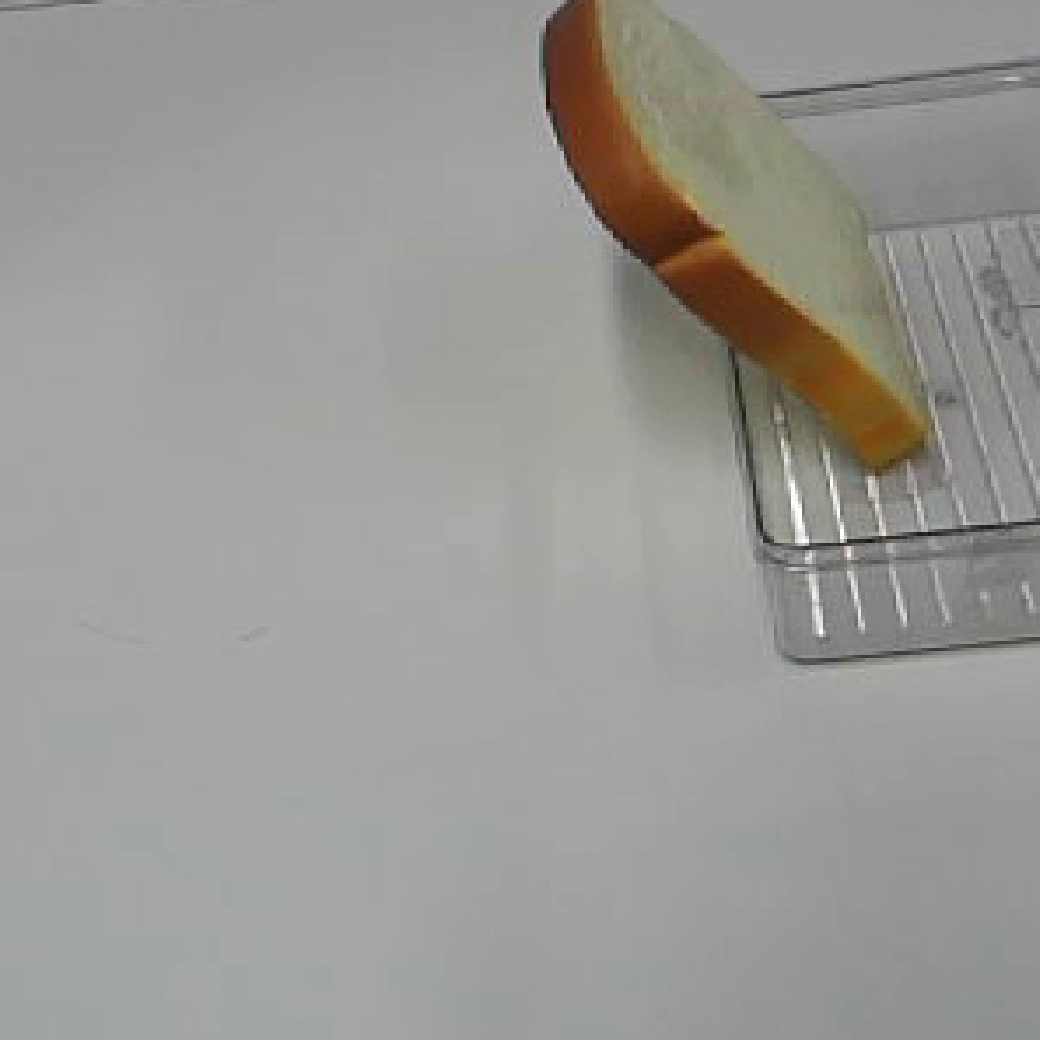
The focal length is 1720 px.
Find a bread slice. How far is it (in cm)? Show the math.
Position in the image: (691, 169)
Endpoints: (547, 27), (926, 406)
Size in the image = √((926 - 547)² + (406 - 27)²) = 536 px
Physical size ≈ 14.5 cm
Distance from the camera = focal length × physical size / size in the image = 1720 × 14.5 / 536 = 46.5 cm
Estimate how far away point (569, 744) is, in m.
0.439
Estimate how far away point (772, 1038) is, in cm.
38.1
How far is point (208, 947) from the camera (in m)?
0.411
